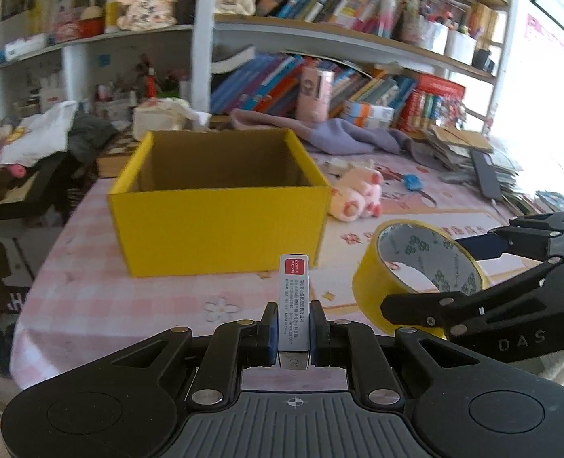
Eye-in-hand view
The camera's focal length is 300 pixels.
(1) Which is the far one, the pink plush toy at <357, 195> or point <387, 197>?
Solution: Point <387, 197>
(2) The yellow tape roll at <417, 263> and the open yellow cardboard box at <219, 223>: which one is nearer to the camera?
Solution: The yellow tape roll
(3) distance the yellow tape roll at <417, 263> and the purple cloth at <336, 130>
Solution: 21.9 inches
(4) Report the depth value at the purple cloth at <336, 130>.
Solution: 27.9 inches
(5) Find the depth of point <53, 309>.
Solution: 10.8 inches
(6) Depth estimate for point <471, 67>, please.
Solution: 28.1 inches
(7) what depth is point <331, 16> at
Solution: 26.5 inches
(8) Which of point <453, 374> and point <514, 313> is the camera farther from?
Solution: Point <514, 313>
